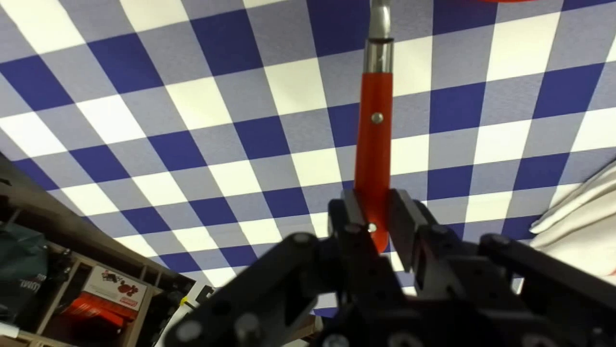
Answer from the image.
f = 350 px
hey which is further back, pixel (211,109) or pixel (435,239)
Pixel (211,109) is more distant.
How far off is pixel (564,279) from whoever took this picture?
Somewhere near 4.1 in.
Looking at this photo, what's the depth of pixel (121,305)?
69.5 in from the camera.
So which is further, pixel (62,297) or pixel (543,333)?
My answer is pixel (62,297).
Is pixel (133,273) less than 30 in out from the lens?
No.
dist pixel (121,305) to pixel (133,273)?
7.9 in or so.
